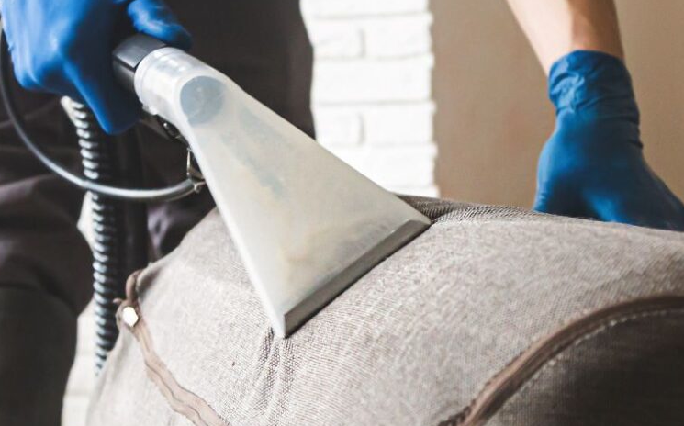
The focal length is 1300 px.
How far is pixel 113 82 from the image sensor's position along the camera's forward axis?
30.4 inches

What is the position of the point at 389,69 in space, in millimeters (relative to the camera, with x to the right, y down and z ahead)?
(88, -264, 2372)

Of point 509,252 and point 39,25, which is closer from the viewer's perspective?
point 509,252

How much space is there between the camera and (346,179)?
0.59 meters

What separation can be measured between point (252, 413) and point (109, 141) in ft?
1.76

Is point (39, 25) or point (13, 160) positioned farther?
point (13, 160)

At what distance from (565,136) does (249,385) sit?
57 centimetres

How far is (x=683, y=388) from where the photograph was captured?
0.38 meters

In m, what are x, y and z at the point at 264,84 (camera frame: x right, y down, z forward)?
(-0.07, -0.12, 1.22)

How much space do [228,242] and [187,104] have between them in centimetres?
7

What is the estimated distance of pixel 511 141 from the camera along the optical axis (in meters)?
2.39

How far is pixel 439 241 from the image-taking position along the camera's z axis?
1.63 feet

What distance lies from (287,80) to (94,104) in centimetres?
49

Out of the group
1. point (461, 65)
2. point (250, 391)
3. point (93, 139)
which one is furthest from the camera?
point (461, 65)

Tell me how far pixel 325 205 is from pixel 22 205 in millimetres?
558

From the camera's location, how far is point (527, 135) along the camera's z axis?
2.36m

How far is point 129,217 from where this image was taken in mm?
1121

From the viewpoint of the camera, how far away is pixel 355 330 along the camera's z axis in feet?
1.54

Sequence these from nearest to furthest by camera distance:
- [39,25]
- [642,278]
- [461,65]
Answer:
[642,278], [39,25], [461,65]

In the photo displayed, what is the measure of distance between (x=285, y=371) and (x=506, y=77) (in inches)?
80.7

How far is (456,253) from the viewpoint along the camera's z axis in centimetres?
47

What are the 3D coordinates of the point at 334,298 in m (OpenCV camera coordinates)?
(0.00, 0.03, 0.51)

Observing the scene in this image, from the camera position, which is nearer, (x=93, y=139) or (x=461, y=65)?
(x=93, y=139)
